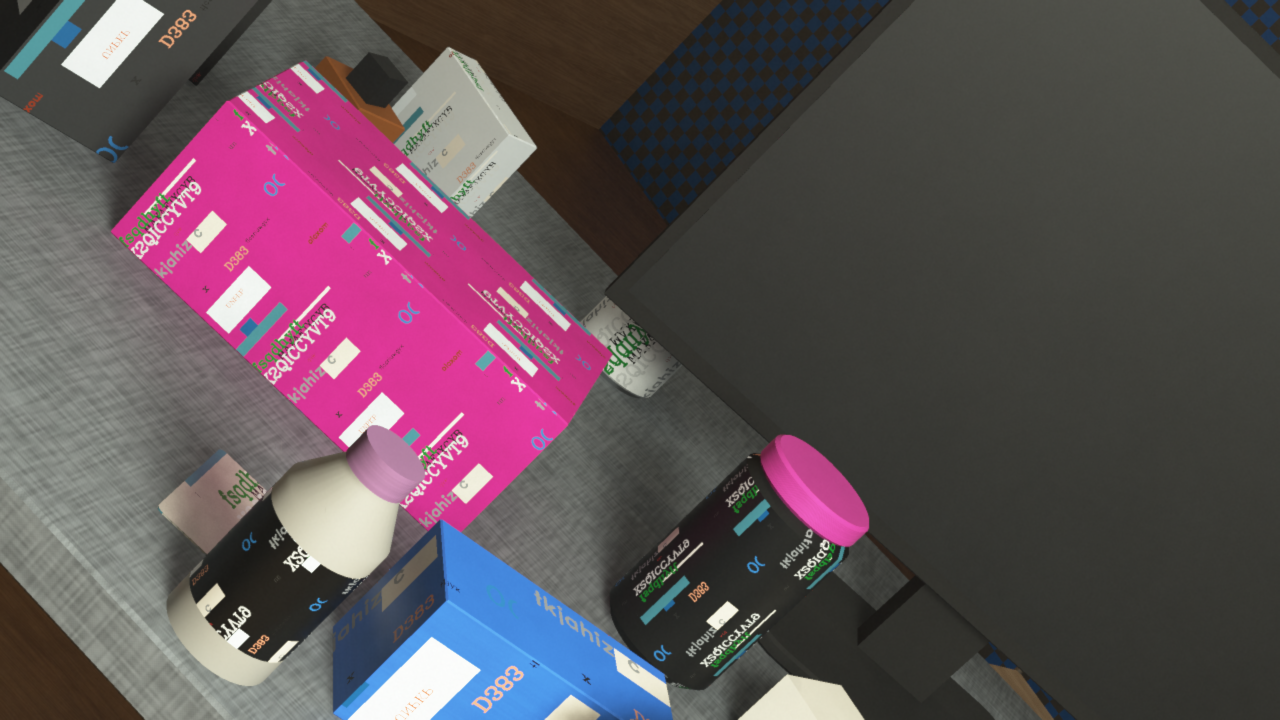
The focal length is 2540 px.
<question>Say the depth of the bottle near [294, 557].
Options: 0.1 m | 0.2 m | 1.0 m | 0.5 m</question>
<answer>1.0 m</answer>
<question>For this image, determine the depth of the box near [364, 291].
Options: 1.9 m | 1.2 m | 0.8 m</question>
<answer>1.2 m</answer>
<question>What's nearer the camera in this picture, the block near [376, 80] or the jar near [738, 563]?
Options: the jar | the block</question>
<answer>the jar</answer>
